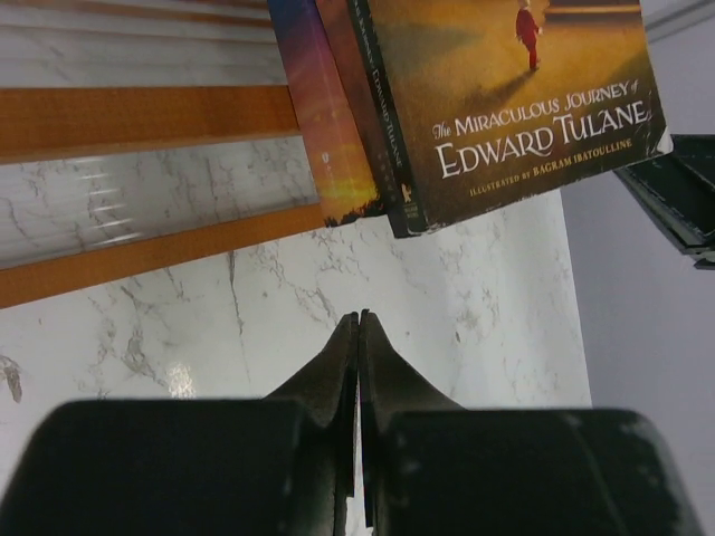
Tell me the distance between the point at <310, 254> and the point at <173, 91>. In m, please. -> 0.221 m
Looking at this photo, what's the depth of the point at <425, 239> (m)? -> 0.456 m
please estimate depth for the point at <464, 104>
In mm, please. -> 152 mm
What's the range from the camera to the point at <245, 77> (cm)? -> 33.9 cm
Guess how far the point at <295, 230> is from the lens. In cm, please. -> 33.5 cm
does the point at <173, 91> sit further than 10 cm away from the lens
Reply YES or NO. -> YES
